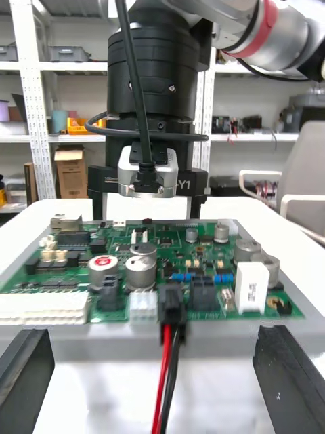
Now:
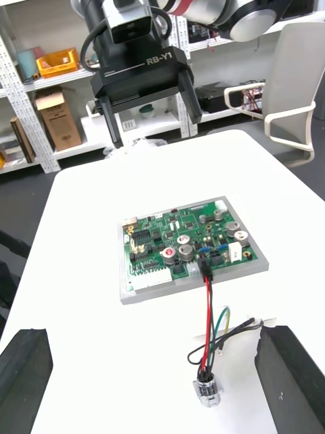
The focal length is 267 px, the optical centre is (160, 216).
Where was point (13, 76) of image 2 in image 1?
[42, 126]
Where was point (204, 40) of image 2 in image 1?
[226, 134]
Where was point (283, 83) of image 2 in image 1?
[302, 172]
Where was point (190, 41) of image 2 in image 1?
[212, 132]
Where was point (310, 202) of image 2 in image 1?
out of view
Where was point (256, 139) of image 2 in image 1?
hidden
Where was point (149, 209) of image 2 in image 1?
hidden
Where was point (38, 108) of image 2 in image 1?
[55, 159]
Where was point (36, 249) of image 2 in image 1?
out of view
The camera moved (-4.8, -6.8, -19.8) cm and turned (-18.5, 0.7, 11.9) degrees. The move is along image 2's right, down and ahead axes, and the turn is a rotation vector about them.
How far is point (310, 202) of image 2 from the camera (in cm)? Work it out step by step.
In image 1: out of view, so can't triangulate
Depth ≈ 64.1 cm
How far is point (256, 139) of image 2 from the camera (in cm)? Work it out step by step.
In image 1: hidden, so can't triangulate
Depth ≈ 138.3 cm
